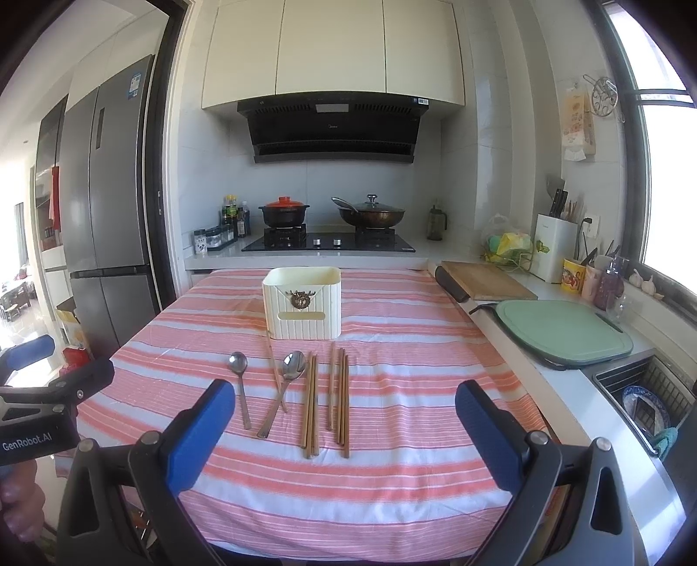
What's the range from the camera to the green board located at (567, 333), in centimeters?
roughly 43.0 cm

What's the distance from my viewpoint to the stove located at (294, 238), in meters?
roughly 1.242 m

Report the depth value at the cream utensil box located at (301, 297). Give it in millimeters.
roughly 524 mm

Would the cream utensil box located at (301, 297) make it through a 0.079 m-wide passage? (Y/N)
N

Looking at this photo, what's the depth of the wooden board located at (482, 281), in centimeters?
roughly 70.1 cm

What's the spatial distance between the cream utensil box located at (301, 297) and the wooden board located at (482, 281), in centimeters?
roughly 52.0 cm

